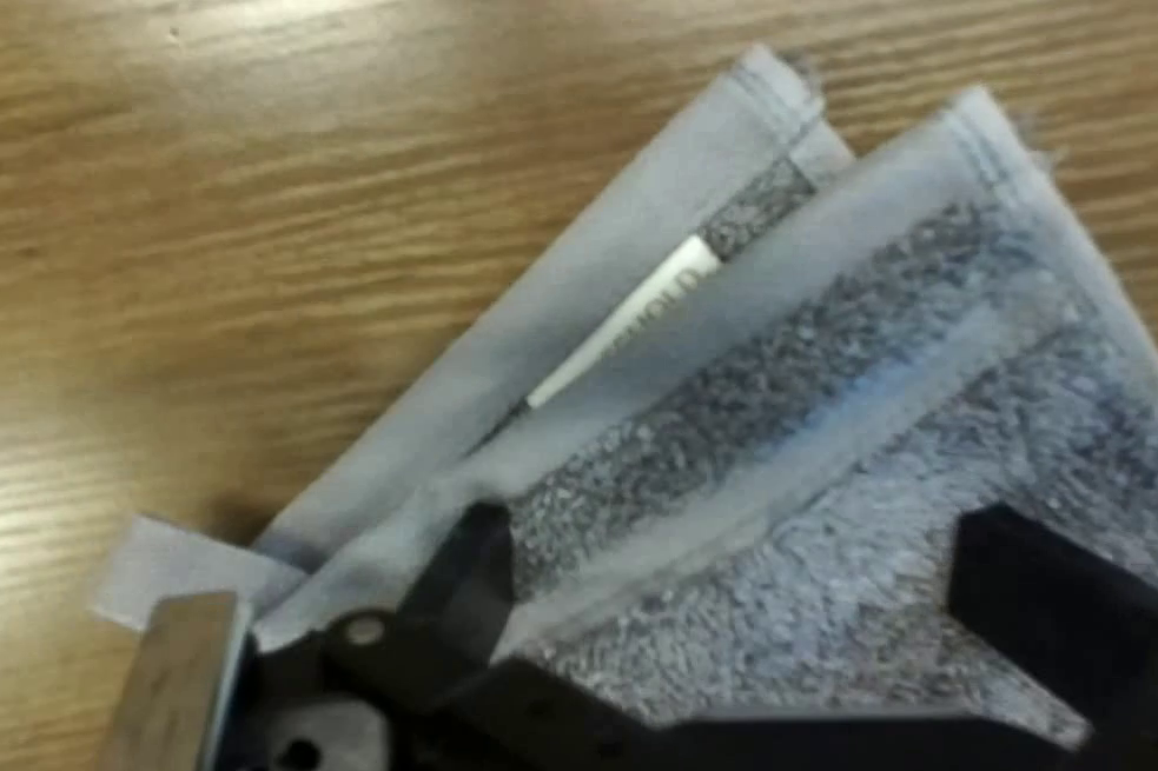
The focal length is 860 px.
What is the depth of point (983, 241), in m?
0.144
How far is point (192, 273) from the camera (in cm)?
15.9
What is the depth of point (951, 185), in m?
0.142
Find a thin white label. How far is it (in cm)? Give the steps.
Pixel: (630, 317)
Opposite edges: (552, 370), (710, 246)
Apparent size = sqrt((710 - 552)**2 + (370 - 246)**2) = 201 px
Physical size ~ 3.5 cm
Depth = focal length * physical size / apparent size = 860 * 3.5 / 201 = 15.0 cm
